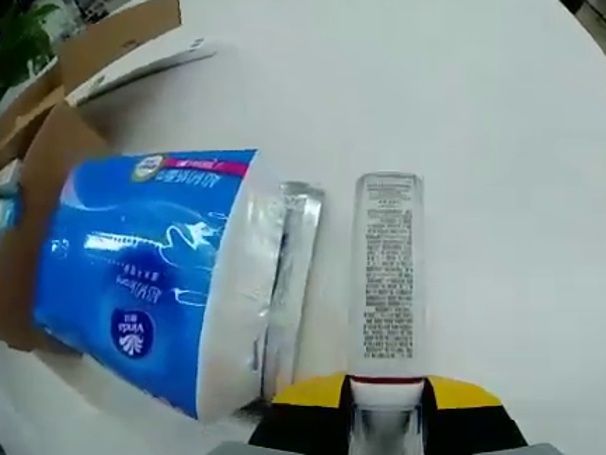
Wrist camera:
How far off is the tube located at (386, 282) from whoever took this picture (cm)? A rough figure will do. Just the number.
9
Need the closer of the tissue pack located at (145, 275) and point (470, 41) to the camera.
tissue pack located at (145, 275)
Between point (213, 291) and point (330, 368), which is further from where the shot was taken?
point (330, 368)
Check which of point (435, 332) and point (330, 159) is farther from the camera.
point (330, 159)
